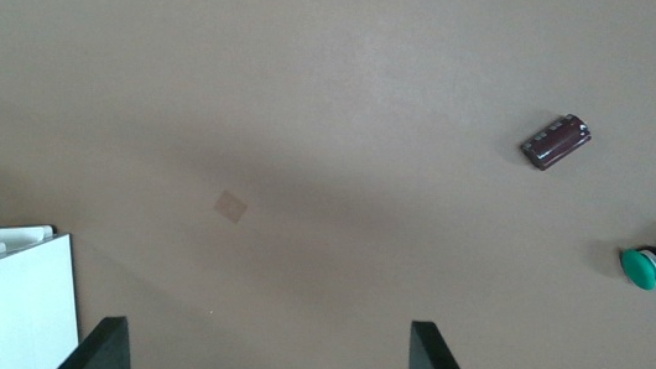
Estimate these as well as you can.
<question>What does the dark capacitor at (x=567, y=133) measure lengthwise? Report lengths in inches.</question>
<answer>2.2in.</answer>
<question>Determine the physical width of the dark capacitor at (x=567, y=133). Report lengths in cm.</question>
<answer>3.0cm.</answer>
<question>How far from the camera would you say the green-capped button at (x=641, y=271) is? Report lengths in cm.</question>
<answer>43.4cm.</answer>
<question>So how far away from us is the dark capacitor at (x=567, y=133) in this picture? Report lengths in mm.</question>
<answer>429mm.</answer>
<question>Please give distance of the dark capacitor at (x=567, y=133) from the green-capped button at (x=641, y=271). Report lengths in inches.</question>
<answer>5.7in.</answer>
